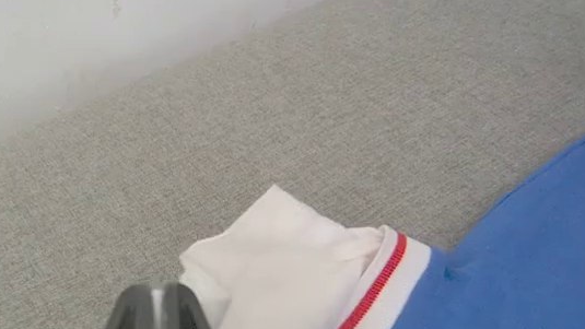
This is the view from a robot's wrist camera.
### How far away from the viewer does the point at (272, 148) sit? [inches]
10.6 in.

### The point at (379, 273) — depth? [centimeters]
21.1 cm.

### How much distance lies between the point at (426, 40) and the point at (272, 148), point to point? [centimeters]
12.3 cm.

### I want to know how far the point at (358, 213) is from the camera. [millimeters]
244 mm.

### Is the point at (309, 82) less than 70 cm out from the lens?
Yes.

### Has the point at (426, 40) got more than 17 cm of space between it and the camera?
Yes.

